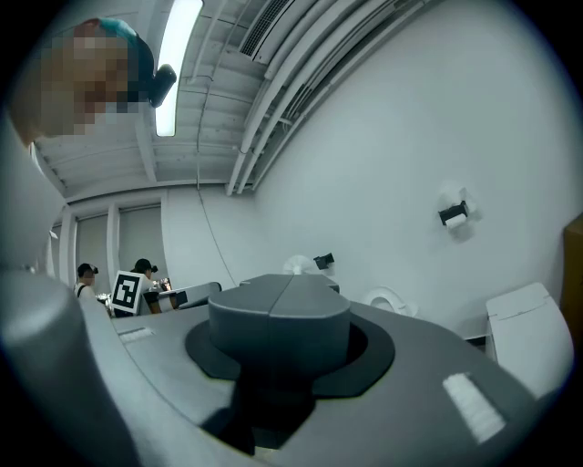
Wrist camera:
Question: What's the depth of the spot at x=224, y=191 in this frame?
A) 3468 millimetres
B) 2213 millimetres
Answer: B) 2213 millimetres

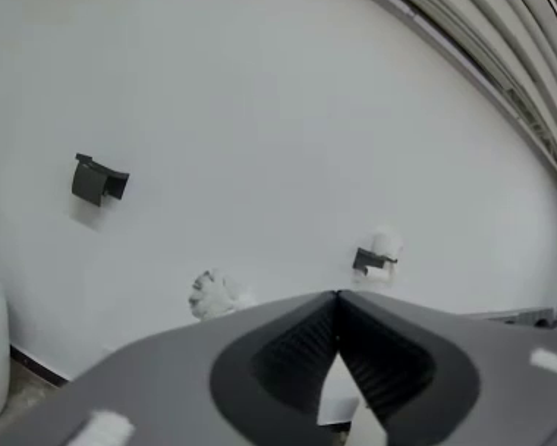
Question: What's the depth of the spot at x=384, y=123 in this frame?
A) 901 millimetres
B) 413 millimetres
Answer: A) 901 millimetres

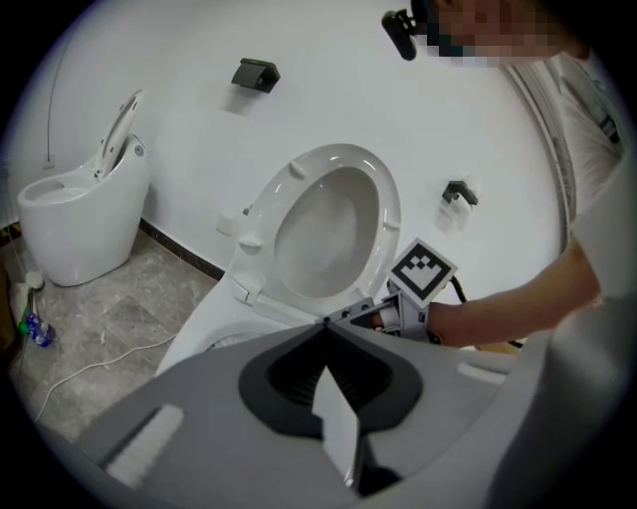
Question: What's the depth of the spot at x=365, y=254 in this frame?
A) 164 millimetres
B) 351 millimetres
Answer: B) 351 millimetres

